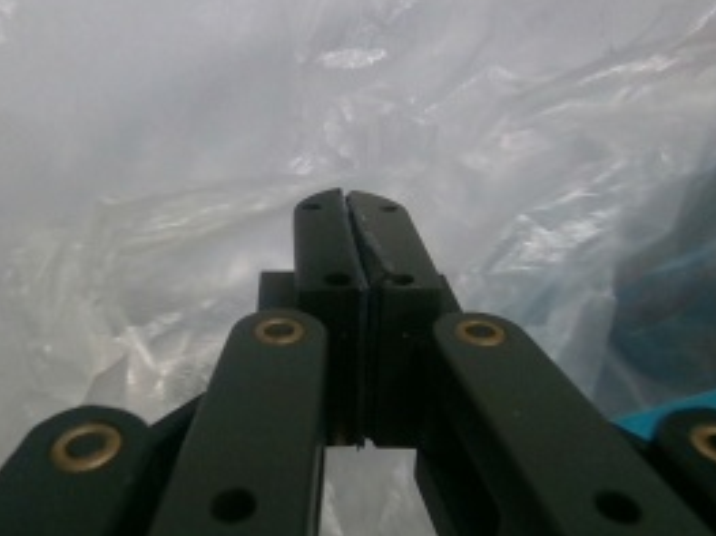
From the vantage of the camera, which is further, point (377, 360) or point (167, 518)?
point (377, 360)

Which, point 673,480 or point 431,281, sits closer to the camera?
point 673,480

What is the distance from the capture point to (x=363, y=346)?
0.284 feet

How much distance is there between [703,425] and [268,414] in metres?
0.04

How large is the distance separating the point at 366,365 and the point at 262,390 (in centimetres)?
2.5

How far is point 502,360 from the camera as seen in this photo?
0.07 metres

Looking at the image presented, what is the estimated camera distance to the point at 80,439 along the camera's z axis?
0.06 m

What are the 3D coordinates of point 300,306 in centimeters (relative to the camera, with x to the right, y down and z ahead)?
(-0.8, 0.5, 8.3)

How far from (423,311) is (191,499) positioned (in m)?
0.04

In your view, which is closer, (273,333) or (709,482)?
(709,482)

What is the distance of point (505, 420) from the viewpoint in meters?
0.06

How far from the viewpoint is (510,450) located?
59 millimetres

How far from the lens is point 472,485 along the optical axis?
0.238 ft

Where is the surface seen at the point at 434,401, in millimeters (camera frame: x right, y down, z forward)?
(10, 18, 82)

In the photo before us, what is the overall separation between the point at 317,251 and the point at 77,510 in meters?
0.05

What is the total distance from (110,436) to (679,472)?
0.185 ft

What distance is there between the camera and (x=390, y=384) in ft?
0.28

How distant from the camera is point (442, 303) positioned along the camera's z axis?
8.7 centimetres

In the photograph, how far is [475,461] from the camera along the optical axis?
66mm

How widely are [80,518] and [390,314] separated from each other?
0.151 feet

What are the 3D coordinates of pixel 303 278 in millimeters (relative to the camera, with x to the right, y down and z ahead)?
(-8, 2, 84)
